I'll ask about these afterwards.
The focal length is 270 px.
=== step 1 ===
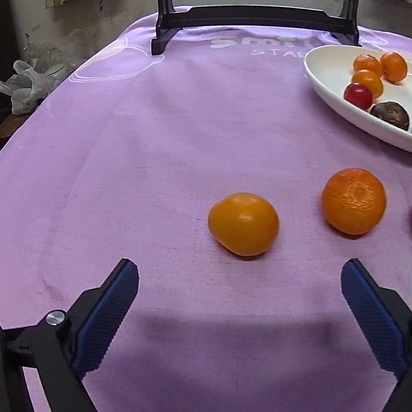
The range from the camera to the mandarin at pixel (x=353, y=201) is 15.5 centimeters.
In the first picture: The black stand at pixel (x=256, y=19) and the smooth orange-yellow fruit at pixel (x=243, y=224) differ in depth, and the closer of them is the smooth orange-yellow fruit.
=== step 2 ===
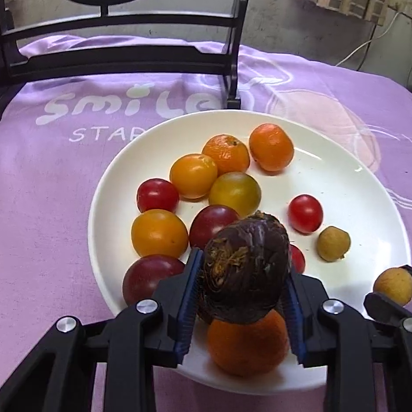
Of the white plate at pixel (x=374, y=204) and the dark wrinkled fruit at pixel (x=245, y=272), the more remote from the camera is the white plate.
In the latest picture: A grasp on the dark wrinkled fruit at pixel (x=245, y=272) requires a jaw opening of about 3.4 centimeters.
